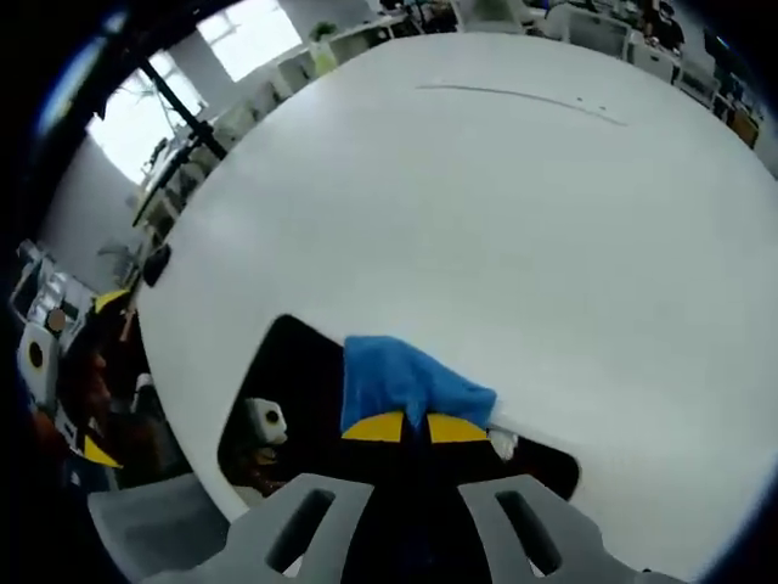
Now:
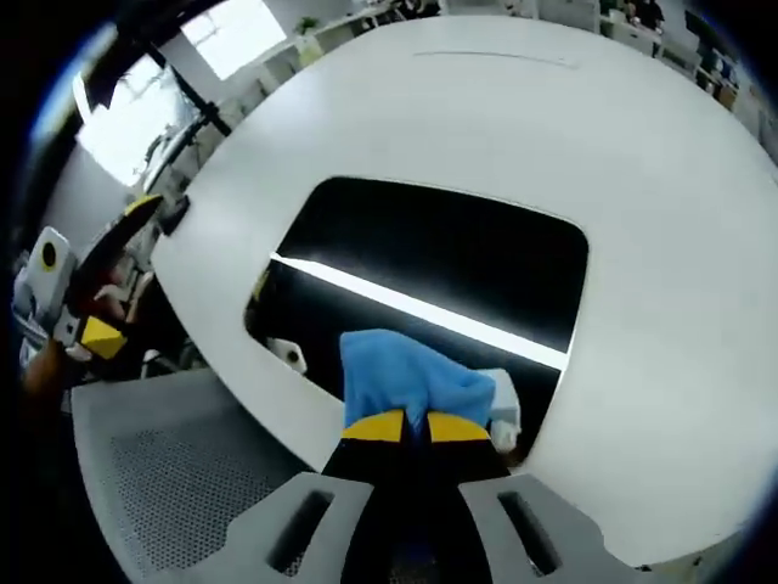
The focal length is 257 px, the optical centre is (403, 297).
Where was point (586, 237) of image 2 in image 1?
[577, 475]
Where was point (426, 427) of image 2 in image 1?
on the gripper
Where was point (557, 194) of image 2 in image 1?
[568, 404]
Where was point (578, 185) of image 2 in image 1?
[600, 384]
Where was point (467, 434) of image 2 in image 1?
on the gripper
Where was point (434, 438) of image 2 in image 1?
on the gripper
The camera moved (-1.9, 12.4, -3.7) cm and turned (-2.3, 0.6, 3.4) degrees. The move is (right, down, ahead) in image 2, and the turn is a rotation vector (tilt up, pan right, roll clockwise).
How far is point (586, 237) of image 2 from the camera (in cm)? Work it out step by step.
In image 1: (577, 475)
Lens distortion: too large to triangulate
Estimated depth ~ 13.0 cm
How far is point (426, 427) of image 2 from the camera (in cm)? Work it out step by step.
In image 1: it moves with the camera, so can't triangulate
Estimated depth ~ 9.6 cm
